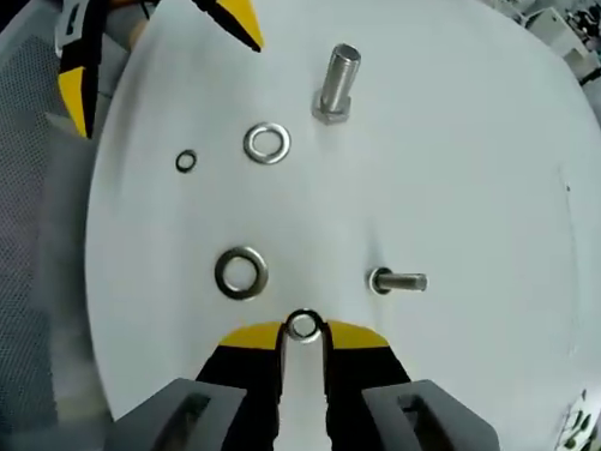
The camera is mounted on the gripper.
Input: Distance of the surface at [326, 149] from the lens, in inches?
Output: Roughly 7.3 inches.
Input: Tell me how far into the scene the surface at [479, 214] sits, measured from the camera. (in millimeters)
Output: 189 millimeters.
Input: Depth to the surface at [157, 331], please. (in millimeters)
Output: Maybe 152 millimeters.
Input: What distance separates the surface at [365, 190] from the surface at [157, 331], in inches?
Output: They're about 7.3 inches apart.
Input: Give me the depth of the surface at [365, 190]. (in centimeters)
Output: Estimated at 18.3 centimeters.
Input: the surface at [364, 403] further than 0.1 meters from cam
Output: No
